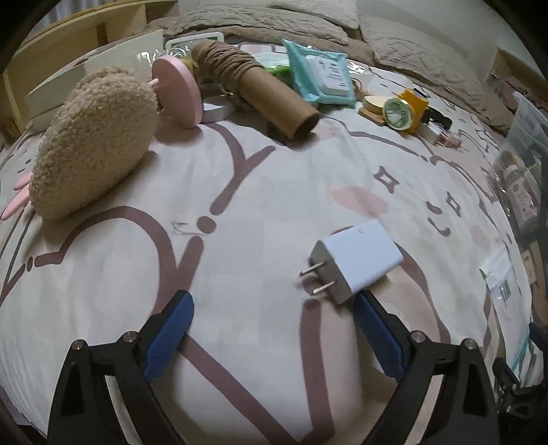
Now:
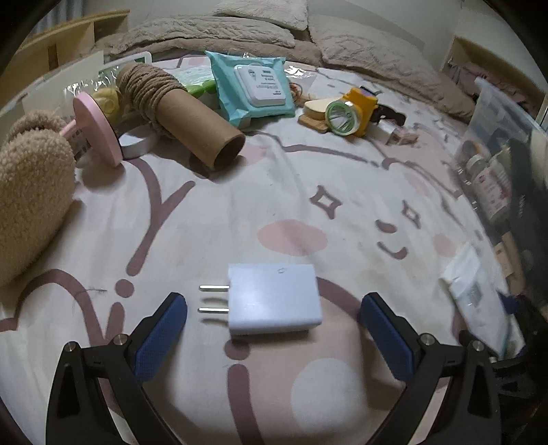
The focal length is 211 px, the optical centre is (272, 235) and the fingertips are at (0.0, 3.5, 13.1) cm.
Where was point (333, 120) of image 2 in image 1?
[390, 115]
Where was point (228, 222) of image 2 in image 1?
[307, 181]
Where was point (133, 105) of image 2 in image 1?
[212, 76]
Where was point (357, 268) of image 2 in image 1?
[412, 235]
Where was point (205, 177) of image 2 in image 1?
[283, 145]
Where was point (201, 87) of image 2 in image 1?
[274, 70]
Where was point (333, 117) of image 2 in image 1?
[389, 112]
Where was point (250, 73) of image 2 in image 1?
[320, 64]
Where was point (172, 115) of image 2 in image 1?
[254, 88]
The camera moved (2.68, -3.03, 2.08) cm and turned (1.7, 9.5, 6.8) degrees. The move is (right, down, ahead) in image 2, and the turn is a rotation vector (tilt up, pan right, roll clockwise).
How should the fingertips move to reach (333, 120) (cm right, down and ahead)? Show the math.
Same point in image 1: (390, 115)
Lens distortion: too large to triangulate
Estimated depth ≈ 24.5 cm
Right of the camera ≈ 8.3 cm
Down from the camera ≈ -15.4 cm
From the fingertips = (right, down, depth) - fingertips = (8.3, -15.4, 24.5) - (0.0, 3.5, 13.1) = (8.3, -18.9, 11.4) cm
Would the fingertips close on that exact spot? no
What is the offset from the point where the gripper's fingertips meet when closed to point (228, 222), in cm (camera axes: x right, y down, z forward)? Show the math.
Same point in image 1: (307, 181)
Lens distortion: small
With the camera's turn undone = (307, 181) rotated by (-1.7, -9.5, -6.8) degrees = (266, 187)
Disparity in x = 266 - 228 = 38 px
Pixels from centre = 266 - 272 = -6 px
Depth = (focal length × move right - pixels from centre × move ahead) / disparity = (211 × 2.68 - (-6) × 2.08) / 38 = (565.48 - (-12.48)) / 38 = 577.96 / 38 = 15.2 cm
Right of the camera = (x - centre x) × depth / focal length = (228 - 272) × 15.2 / 211 = -3.2 cm
Down from the camera = (y - centre y) × depth / focal length = (222 - 235) × 15.2 / 211 = -0.9 cm
From the fingertips = (right, down, depth) - fingertips = (-3.2, -0.9, 15.2) - (0.0, 3.5, 13.1) = (-3.2, -4.4, 2.1) cm
Would the fingertips close on that exact spot? no
